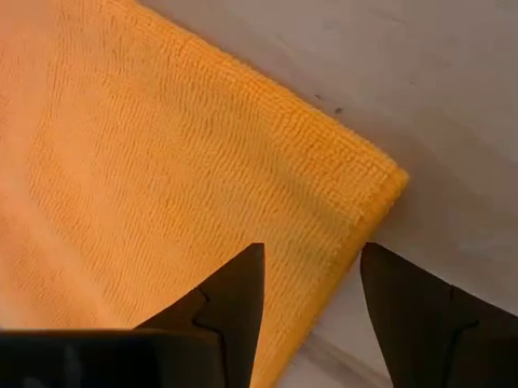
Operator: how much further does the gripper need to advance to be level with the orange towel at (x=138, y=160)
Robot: Around 46 mm to go.
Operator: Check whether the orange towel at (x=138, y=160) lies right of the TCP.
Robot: No.
